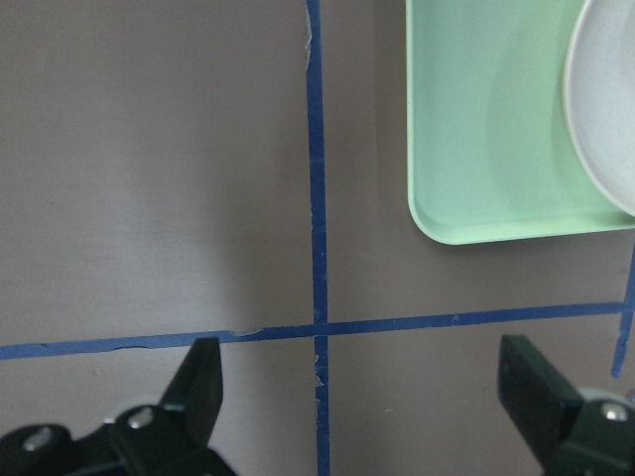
The lateral move that lines the hand up with the plate seen at column 600, row 59 is 162 millimetres right.
Aligning the fingers with the plate seen at column 600, row 59, as seen in the wrist camera, takes a vertical move of 121 millimetres up.
For the fingertips to be even with the plate seen at column 600, row 59, the arm must advance 170 millimetres.
